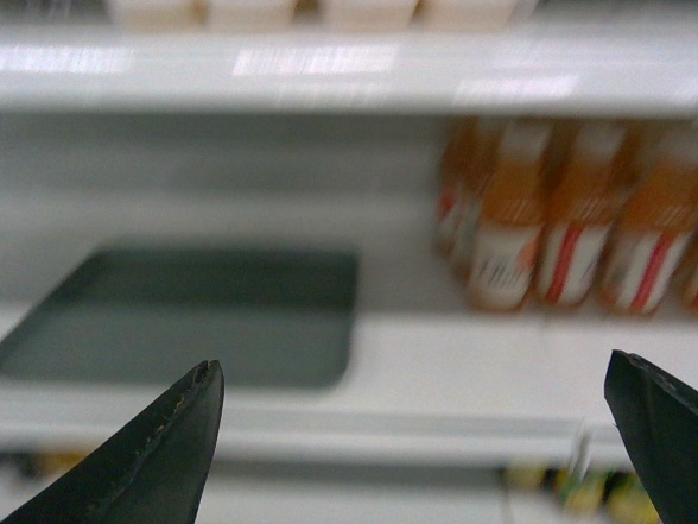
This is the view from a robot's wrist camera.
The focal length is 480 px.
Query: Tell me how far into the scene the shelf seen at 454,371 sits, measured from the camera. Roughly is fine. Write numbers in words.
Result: forty-four centimetres
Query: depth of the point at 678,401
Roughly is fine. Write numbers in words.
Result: eight centimetres
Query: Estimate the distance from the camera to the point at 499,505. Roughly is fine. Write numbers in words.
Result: sixty-one centimetres
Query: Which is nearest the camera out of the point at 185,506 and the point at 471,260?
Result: the point at 185,506
